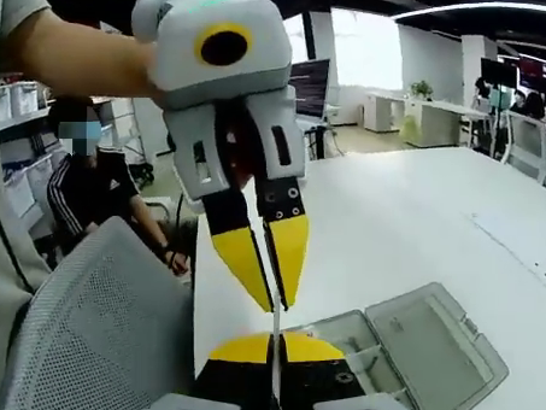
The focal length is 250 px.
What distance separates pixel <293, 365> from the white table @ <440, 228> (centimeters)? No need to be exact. Around 49 cm.
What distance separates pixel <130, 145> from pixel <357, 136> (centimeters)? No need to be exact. Around 354 cm.
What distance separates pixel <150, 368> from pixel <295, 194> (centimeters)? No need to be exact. Around 26 cm.
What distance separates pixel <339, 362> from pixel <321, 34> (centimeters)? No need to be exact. Around 489 cm.
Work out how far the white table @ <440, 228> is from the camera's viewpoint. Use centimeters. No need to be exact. Approximately 44 cm.
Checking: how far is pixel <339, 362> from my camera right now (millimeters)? That's 77 mm.
